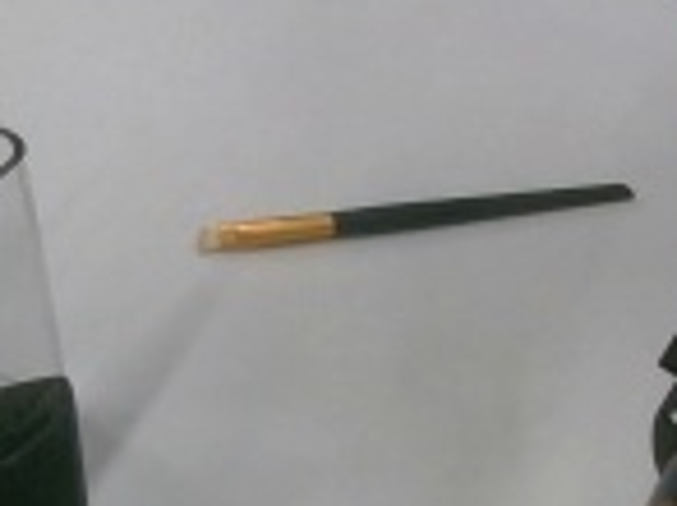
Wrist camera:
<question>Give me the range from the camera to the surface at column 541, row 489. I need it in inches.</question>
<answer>Approximately 10.0 inches.</answer>
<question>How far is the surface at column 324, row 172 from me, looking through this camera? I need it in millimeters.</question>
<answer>341 millimeters, roughly.</answer>
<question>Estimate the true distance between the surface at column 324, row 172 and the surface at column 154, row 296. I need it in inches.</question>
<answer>~3.1 inches</answer>
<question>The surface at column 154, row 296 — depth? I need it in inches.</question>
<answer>Depth: 11.6 inches.</answer>
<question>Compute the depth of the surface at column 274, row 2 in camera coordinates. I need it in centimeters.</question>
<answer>Roughly 41.4 centimeters.</answer>
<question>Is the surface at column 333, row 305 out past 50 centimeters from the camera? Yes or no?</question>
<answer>no</answer>
